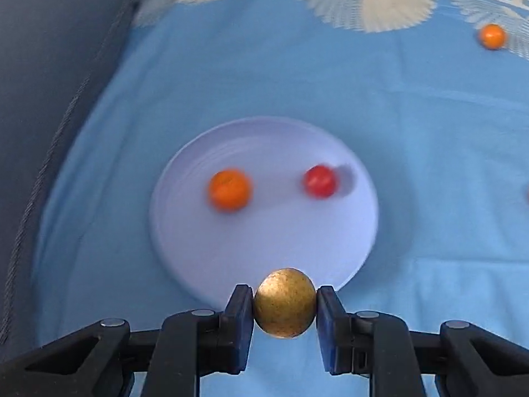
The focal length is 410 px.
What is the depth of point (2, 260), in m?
0.281
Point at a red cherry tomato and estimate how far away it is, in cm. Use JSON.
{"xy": [321, 181], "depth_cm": 37.4}
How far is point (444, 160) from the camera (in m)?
0.422
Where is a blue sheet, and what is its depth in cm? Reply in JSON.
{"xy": [441, 116], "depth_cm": 45.4}
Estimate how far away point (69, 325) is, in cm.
31.1
